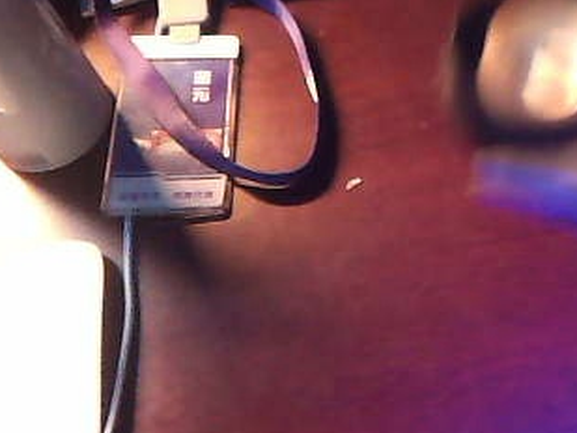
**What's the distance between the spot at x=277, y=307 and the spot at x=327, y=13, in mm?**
That's roughly 168 mm.

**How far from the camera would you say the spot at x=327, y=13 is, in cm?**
That's 46.5 cm.

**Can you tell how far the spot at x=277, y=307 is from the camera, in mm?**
Its depth is about 402 mm.

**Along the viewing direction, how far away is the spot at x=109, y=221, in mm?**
It's 437 mm away.

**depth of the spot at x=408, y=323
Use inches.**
15.2 in from the camera.

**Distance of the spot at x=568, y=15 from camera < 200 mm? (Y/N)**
N.

